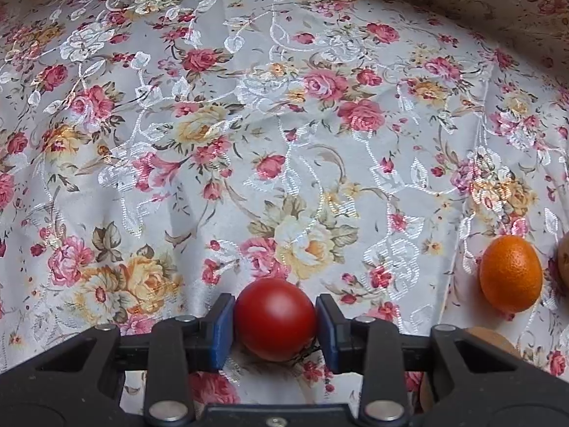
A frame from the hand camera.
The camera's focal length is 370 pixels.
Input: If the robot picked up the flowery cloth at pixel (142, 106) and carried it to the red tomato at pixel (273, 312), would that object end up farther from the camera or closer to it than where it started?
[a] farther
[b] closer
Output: [b] closer
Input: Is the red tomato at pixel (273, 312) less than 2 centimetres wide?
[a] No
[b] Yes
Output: [a] No
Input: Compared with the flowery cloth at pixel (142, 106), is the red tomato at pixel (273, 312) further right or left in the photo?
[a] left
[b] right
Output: [b] right
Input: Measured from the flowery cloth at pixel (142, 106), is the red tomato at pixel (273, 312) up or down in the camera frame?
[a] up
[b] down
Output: [b] down
